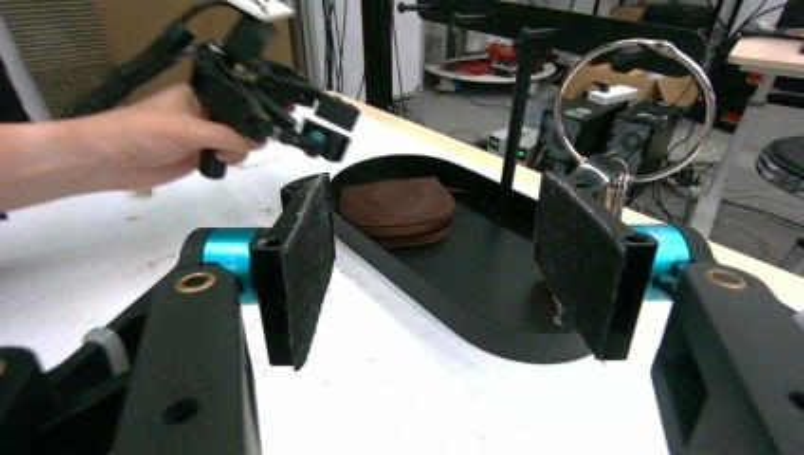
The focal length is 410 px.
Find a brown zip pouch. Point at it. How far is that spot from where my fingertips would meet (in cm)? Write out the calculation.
Where the fingertips would meet: at (434, 251), depth ≈ 11.2 cm
Brown zip pouch: at (401, 211), depth ≈ 37.1 cm
Forward = object depth - fingertip depth = 37.1 - 11.2 = 25.9 cm
Right of the fingertips ≈ -0.9 cm
Down from the fingertips ≈ -2.1 cm
Total distance = sqrt(forward^2 + right^2 + down^2) = sqrt(25.9^2 + (-0.9)^2 + (-2.1)^2) = 26.0 cm
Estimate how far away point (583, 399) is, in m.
0.250
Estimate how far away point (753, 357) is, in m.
0.052
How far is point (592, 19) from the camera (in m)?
0.263
